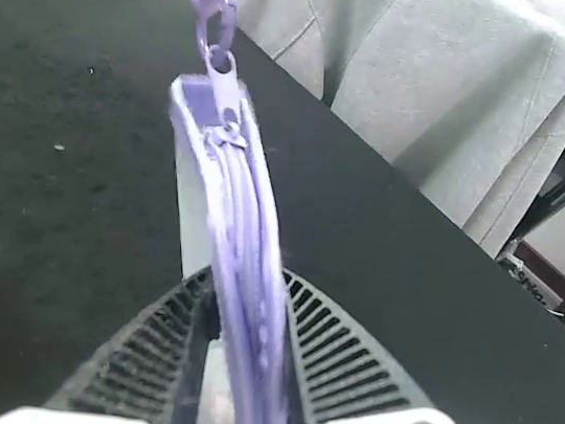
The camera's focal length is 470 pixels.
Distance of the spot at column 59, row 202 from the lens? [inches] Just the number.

15.1

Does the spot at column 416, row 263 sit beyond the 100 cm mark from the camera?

No

